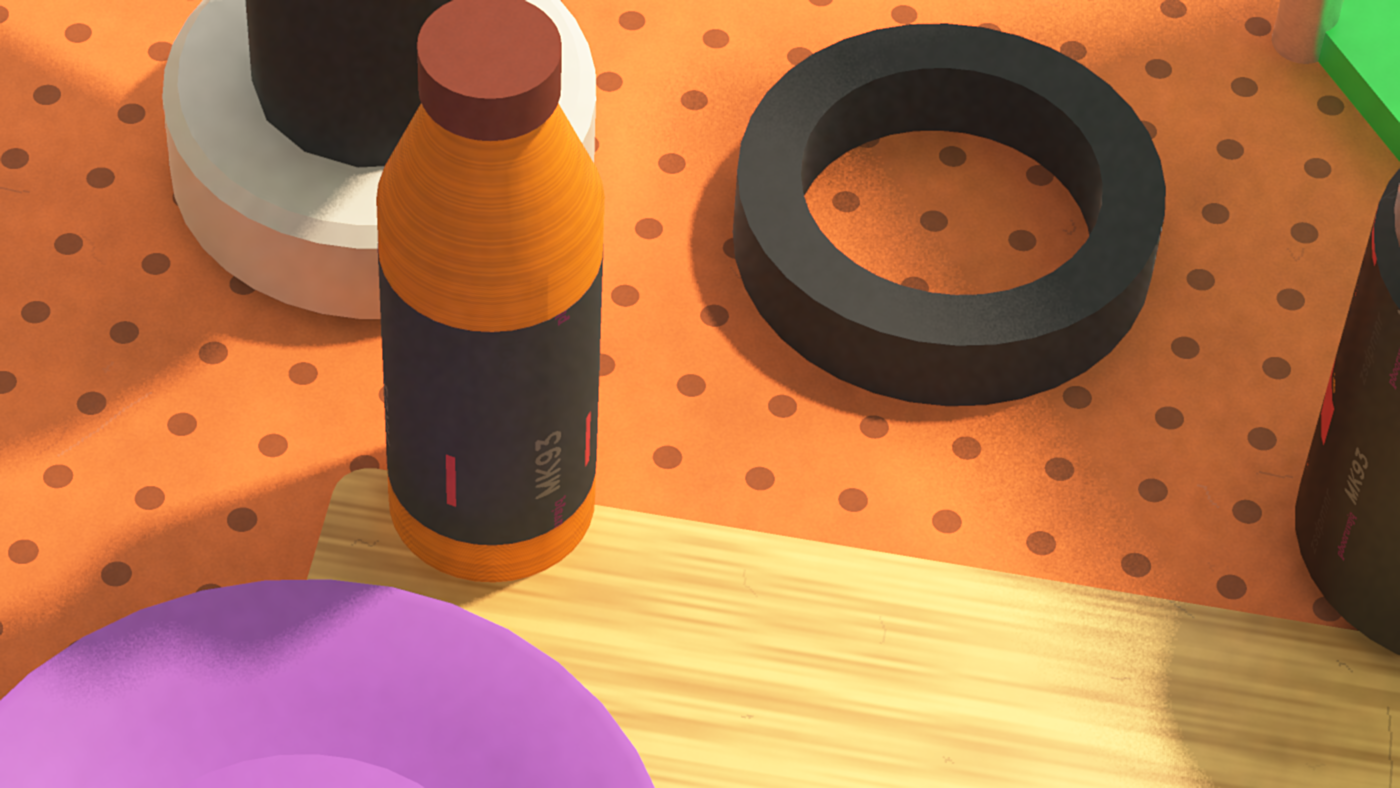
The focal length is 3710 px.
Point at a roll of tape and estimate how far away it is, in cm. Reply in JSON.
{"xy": [931, 327], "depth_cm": 90.1}
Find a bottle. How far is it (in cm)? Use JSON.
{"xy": [490, 301], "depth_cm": 79.5}
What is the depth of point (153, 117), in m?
0.965
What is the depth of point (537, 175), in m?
0.782
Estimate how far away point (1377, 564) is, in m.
0.851
